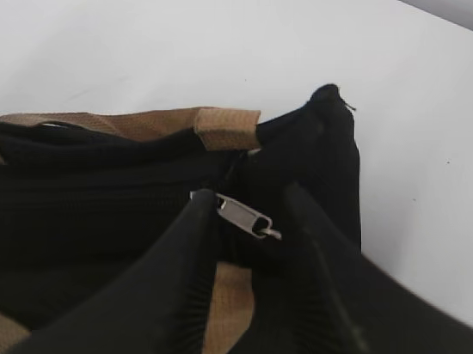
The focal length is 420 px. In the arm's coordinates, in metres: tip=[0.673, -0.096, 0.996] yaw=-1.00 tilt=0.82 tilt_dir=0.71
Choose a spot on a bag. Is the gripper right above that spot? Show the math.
Bag: pixel (142, 276)
Spot straight below the gripper: (287, 272)
Gap right in the image ≈ -0.014 m
Gap up in the image ≈ -0.016 m
Image right, in the arm's axes = (cos(yaw), sin(yaw)) = (cos(-1.00), sin(-1.00)) = (0.540, -0.841)
Image up, in the arm's axes = (-sin(yaw), cos(yaw)) = (0.841, 0.540)
Move = gap right * image right + gap up * image up = -0.014 * (0.540, -0.841) + (-0.016) * (0.841, 0.540) = (-0.021, 0.003) m
New position = tip + move = (0.673, -0.096) + (-0.021, 0.003) = (0.652, -0.093) m
Distance to move = sqrt((-0.021)^2 + 0.003^2) = 0.021 m
Lined up (within 0.02 m)? 0.021 >= 0.02, so no
